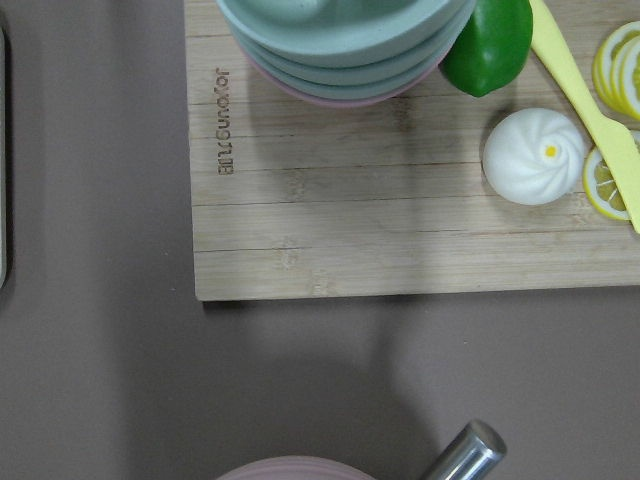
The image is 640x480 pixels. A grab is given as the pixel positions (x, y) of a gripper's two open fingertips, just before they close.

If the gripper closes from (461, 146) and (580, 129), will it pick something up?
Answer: Yes

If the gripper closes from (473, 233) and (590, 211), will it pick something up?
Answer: No

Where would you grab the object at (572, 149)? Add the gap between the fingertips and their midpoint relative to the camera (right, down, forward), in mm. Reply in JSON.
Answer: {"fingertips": [[503, 100], [544, 219]], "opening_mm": 82, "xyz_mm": [132, -51, 300]}

